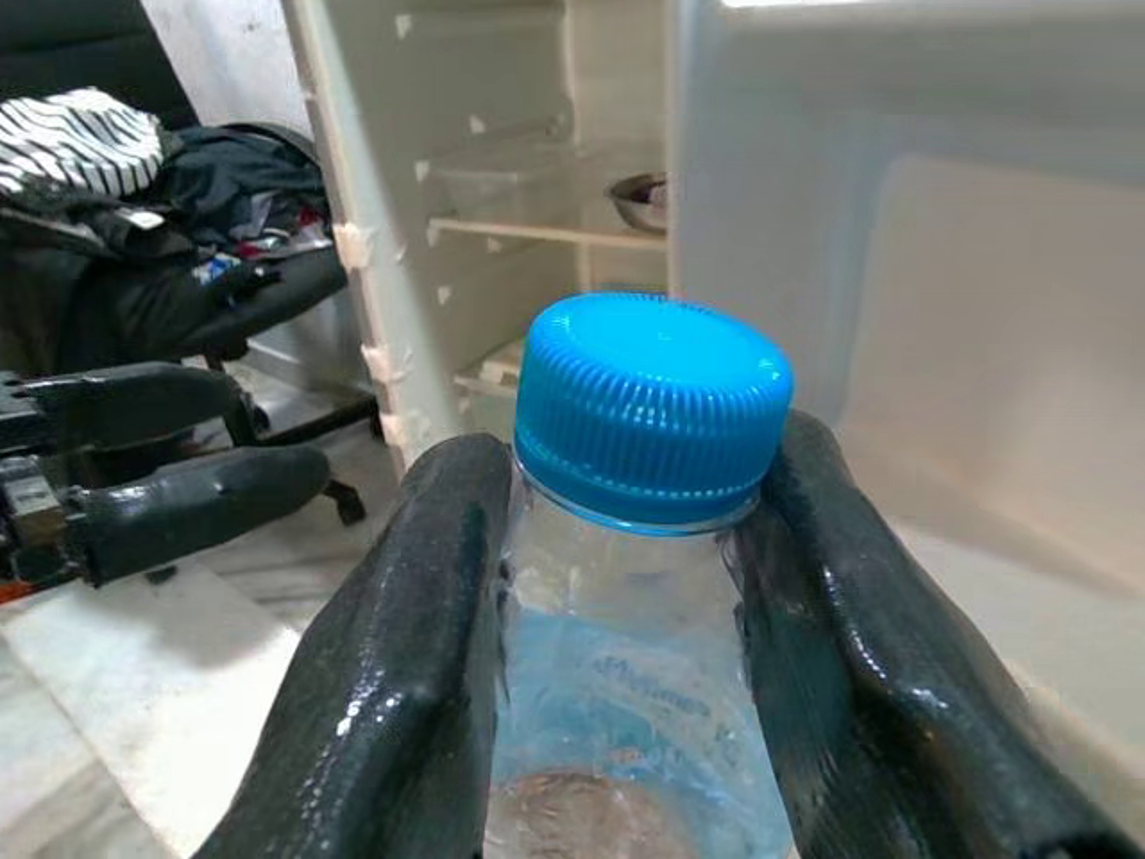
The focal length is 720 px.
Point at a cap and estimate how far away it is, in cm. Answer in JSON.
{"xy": [653, 408], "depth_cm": 6.7}
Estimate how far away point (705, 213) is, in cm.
32.3
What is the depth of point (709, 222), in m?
0.325
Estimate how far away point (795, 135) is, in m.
0.302
